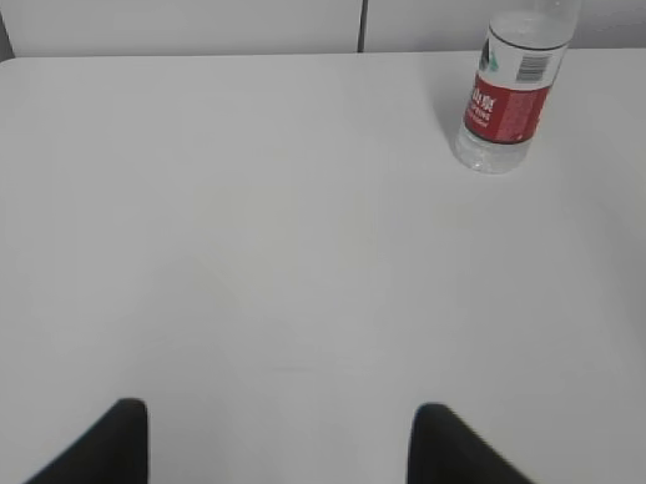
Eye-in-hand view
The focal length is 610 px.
What translation, sideways and vertical only, points the jaws at the bottle @ (531,26)?
(A) 18.5 cm right, then 7.5 cm down
(B) 18.5 cm left, then 7.5 cm up
(C) 18.5 cm right, then 7.5 cm up
(D) 18.5 cm left, then 7.5 cm down
(C) 18.5 cm right, then 7.5 cm up
Given the gripper's current pointing direction, how far ahead of the fingertips is the bottle @ (531,26)?
(A) 38.8 cm
(B) 22.5 cm
(A) 38.8 cm
